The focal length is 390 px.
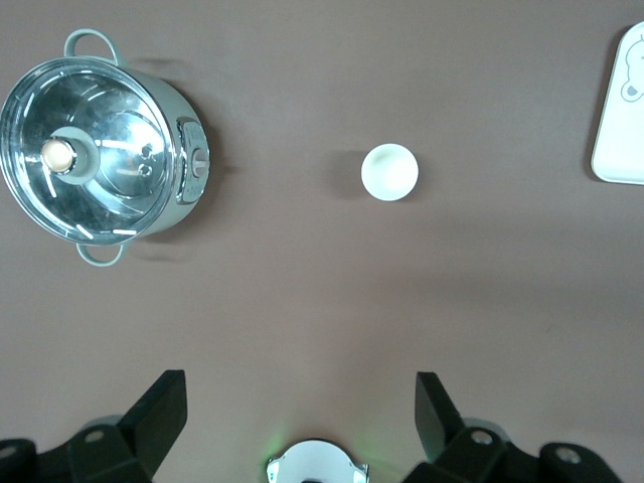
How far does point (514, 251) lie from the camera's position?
0.627 m

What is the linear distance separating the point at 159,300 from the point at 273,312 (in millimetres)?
205

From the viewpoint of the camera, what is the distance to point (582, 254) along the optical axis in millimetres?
621

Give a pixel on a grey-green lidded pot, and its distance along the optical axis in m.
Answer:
[96,160], 0.484 m

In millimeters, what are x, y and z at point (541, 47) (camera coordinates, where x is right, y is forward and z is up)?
(315, 562, 288)

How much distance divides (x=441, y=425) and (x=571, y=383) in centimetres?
70.4

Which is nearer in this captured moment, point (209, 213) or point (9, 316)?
point (209, 213)

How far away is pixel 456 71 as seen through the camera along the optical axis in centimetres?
57.7

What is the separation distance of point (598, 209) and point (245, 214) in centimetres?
56.1

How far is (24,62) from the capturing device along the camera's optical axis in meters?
0.619

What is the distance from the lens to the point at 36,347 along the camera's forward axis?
730 millimetres

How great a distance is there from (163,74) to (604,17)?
0.653 metres

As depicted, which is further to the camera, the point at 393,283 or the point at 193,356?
the point at 193,356

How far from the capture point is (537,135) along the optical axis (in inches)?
23.12

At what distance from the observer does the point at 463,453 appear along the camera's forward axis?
0.331 ft

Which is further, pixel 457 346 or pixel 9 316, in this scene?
pixel 9 316

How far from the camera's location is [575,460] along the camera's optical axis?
0.094 metres

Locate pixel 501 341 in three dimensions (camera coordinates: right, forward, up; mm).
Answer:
(301, 662, -163)
